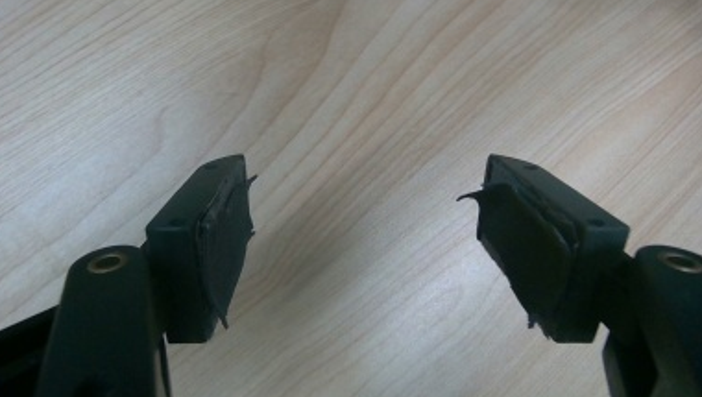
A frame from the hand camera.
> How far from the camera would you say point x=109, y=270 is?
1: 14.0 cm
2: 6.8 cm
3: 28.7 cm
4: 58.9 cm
2
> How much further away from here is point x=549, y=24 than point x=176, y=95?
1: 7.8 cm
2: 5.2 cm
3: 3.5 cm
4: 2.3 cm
3
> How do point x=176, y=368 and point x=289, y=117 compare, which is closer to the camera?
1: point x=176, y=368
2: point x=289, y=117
1
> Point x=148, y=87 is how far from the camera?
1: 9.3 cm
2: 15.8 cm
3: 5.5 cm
2
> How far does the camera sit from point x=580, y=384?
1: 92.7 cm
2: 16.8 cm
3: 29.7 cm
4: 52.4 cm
2
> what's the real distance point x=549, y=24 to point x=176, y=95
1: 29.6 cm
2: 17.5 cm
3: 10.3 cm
2
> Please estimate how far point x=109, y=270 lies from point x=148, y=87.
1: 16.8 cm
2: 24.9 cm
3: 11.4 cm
3
